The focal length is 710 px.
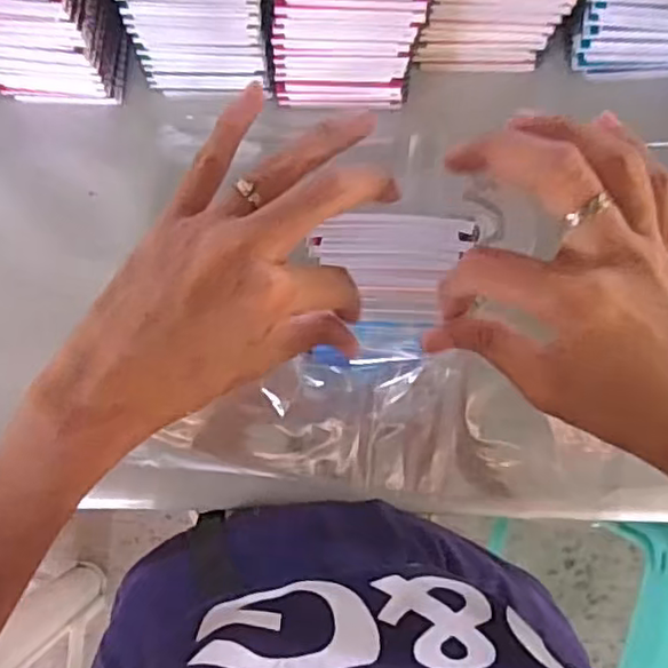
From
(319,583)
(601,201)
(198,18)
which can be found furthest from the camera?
(198,18)

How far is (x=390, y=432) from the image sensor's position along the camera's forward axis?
0.511 m

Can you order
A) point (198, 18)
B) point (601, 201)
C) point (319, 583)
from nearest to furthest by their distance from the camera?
point (601, 201) < point (319, 583) < point (198, 18)

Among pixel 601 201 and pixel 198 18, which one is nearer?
pixel 601 201

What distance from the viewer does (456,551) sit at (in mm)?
418

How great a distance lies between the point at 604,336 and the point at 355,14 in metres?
0.265

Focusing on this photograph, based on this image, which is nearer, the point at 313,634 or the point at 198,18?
the point at 313,634

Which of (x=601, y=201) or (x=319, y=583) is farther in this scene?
(x=319, y=583)

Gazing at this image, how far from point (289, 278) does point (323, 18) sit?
0.240 meters

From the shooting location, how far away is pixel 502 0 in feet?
1.582

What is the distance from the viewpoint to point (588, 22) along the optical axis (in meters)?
0.519

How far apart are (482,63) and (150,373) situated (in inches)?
15.08

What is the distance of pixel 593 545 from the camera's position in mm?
1270

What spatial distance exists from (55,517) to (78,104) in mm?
360

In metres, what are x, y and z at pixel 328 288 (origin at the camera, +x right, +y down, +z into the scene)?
(-0.004, -0.017, 0.295)

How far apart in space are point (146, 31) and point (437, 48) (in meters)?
0.200

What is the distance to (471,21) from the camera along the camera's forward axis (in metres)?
0.504

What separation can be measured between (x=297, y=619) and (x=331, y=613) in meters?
0.016

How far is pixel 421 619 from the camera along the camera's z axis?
1.036 feet

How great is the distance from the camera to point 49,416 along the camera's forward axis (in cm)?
27.0

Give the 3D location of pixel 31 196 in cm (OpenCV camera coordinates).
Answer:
(-22.9, -10.2, 51.5)

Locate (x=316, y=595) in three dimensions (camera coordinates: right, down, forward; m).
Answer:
(-0.010, 0.122, 0.323)

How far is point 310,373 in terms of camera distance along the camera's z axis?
51.1 cm
